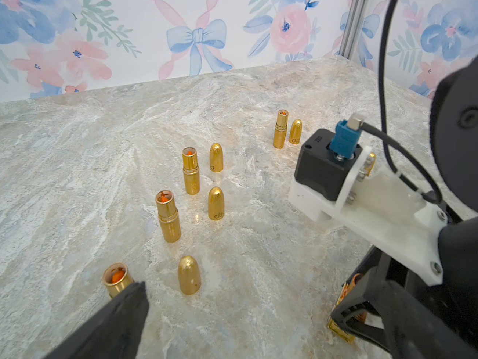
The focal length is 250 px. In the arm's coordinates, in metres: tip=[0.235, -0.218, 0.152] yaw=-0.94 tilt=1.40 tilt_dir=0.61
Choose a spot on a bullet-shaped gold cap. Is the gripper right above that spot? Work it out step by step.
Bullet-shaped gold cap: at (189, 272)
Going straight down, the gripper lands: below the image
Error right in the image ~ -0.055 m
Error up in the image ~ 0.067 m
Image right, in the arm's axes = (cos(yaw), sin(yaw)) = (cos(-0.94), sin(-0.94)) = (0.590, -0.808)
Image up, in the arm's axes = (-sin(yaw), cos(yaw)) = (0.808, 0.590)
Move = error right * image right + error up * image up = -0.055 * (0.590, -0.808) + 0.067 * (0.808, 0.590) = (0.022, 0.084) m
Target = tip + move = (0.235, -0.218) + (0.022, 0.084) = (0.257, -0.134) m
Distance to move = sqrt(0.022**2 + 0.084**2) = 0.087 m
Lined up (within 0.02 m)? 0.087 >= 0.02, so no
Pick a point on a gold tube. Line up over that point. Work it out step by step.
Gold tube: at (167, 211)
Going straight down, the gripper lands: below the image
Error right in the image ~ -0.085 m
Error up in the image ~ 0.114 m
Image right, in the arm's axes = (cos(yaw), sin(yaw)) = (cos(-0.94), sin(-0.94)) = (0.590, -0.808)
Image up, in the arm's axes = (-sin(yaw), cos(yaw)) = (0.808, 0.590)
Move = error right * image right + error up * image up = -0.085 * (0.590, -0.808) + 0.114 * (0.808, 0.590) = (0.042, 0.136) m
Target = tip + move = (0.235, -0.218) + (0.042, 0.136) = (0.277, -0.082) m
Distance to move = sqrt(0.042**2 + 0.136**2) = 0.142 m
Lined up to begin with (within 0.02 m)? 0.142 >= 0.02, so no
